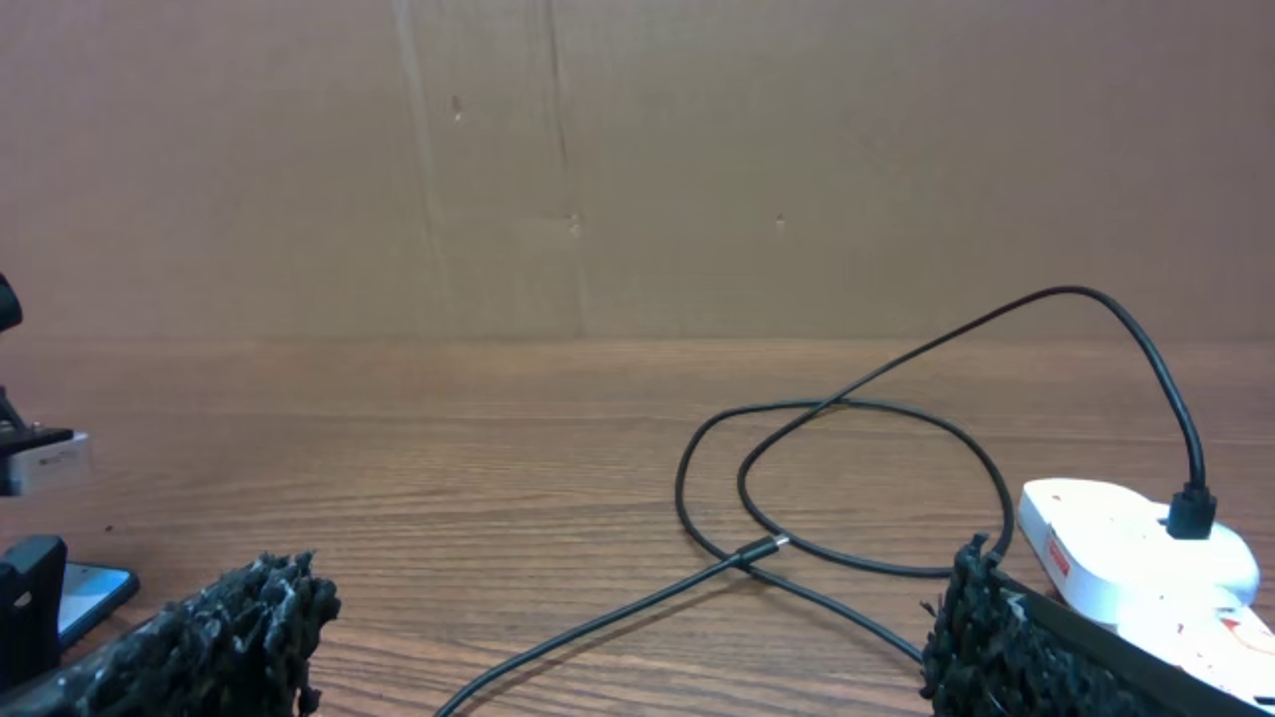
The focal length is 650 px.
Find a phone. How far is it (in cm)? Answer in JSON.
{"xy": [100, 586], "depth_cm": 36.7}
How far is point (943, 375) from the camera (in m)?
0.535
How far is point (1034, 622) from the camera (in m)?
0.074
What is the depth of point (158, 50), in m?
0.624
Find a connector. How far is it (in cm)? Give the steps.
Location: (1192, 508)
Endpoints: (1185, 539), (1198, 488)
Size in pixels = √((1198 − 1185)² + (539 − 488)²) = 53 px
Real size ≈ 2.3 cm
Depth = focal length × real size / size in pixels = 650 × 2.3 / 53 = 28.2 cm
